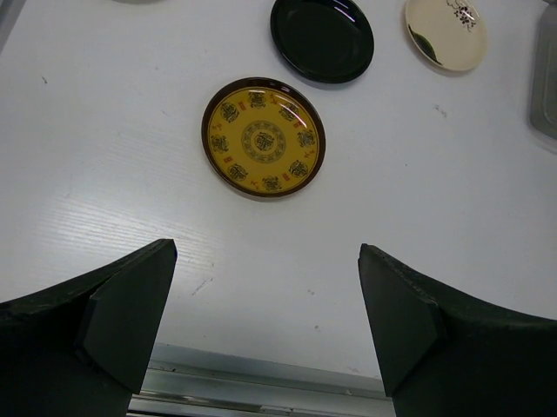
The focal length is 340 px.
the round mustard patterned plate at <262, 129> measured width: 14.9 centimetres.
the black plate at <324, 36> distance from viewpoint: 46.7 centimetres.
